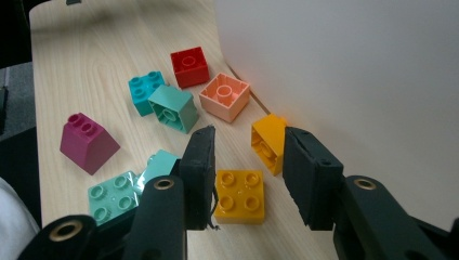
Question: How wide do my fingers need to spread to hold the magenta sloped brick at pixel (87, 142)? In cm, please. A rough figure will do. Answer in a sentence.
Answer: The magenta sloped brick at pixel (87, 142) is roughly 4 cm across.

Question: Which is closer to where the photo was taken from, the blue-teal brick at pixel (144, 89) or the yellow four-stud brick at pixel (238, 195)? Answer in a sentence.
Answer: Of the two, the blue-teal brick at pixel (144, 89) and the yellow four-stud brick at pixel (238, 195), the one nearest the camera is the yellow four-stud brick.

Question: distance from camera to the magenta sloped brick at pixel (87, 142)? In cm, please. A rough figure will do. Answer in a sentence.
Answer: From where the picture was taken, the magenta sloped brick at pixel (87, 142) is about 17 cm away.

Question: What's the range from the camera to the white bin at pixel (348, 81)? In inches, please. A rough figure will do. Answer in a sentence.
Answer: The distance between the lens and the white bin at pixel (348, 81) is 4 in.

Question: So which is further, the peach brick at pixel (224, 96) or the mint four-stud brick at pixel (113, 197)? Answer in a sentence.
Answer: Seen from the camera, of the peach brick at pixel (224, 96) and the mint four-stud brick at pixel (113, 197) the further one is the peach brick.

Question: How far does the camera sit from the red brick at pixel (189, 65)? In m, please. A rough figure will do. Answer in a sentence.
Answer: The distance from the camera to the red brick at pixel (189, 65) is 0.22 m.

